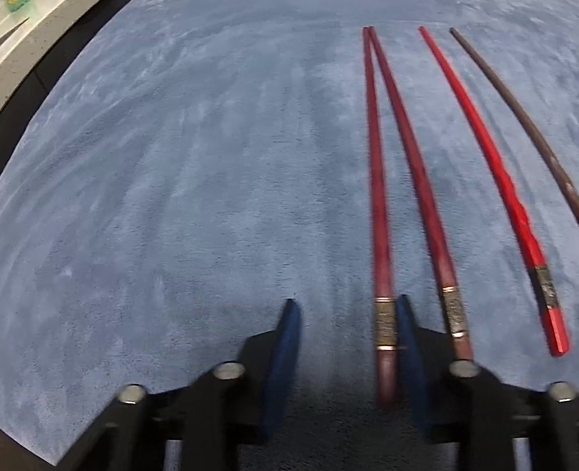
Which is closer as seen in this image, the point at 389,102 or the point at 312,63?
the point at 389,102

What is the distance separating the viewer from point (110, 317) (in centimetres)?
13.7

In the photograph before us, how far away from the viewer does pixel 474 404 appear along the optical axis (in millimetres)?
59

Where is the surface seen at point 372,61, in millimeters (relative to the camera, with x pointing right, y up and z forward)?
(51, 113, 193)

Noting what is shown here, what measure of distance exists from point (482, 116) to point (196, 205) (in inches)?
6.42

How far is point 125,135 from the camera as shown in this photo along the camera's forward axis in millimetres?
192

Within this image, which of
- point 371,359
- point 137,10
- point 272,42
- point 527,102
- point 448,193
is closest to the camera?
point 371,359

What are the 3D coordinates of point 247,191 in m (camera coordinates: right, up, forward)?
(-0.020, 0.020, 0.156)

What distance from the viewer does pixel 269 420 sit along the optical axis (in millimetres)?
70

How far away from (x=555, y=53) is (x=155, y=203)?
0.326 m

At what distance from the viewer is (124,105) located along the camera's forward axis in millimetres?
209

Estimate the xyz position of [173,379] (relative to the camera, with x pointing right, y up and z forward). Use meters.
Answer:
(-0.048, -0.057, 0.121)

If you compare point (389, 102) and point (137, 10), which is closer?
point (389, 102)

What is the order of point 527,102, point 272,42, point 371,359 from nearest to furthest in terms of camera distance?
point 371,359, point 527,102, point 272,42

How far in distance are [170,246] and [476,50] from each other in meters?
0.242

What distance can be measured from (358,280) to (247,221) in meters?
0.055

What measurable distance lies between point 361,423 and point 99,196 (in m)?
0.173

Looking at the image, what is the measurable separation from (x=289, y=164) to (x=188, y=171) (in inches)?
2.11

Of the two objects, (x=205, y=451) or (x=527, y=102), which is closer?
(x=205, y=451)

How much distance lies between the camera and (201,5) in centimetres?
28.1

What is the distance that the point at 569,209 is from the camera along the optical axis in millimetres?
126

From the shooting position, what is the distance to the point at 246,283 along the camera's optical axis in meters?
0.136

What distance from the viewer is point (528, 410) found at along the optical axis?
0.058 metres
